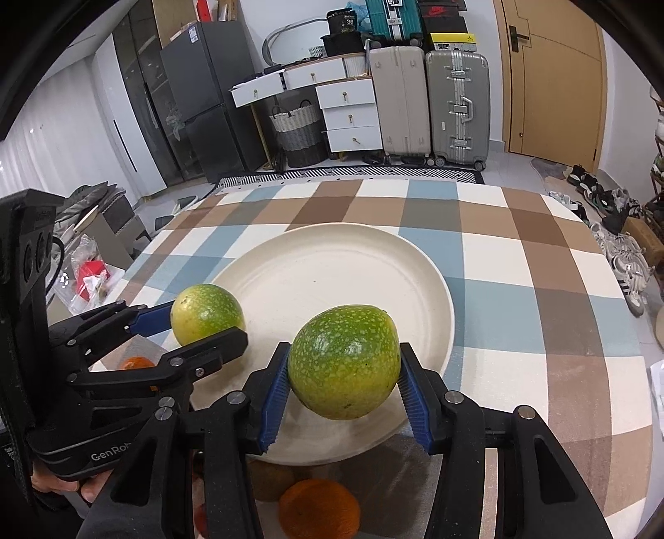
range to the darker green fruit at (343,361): 92 mm.
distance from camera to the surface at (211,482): 40 mm.
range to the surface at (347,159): 1929 mm.
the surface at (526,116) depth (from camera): 1536 mm.
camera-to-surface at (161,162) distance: 2308 mm.
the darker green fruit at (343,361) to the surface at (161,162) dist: 3568 mm.
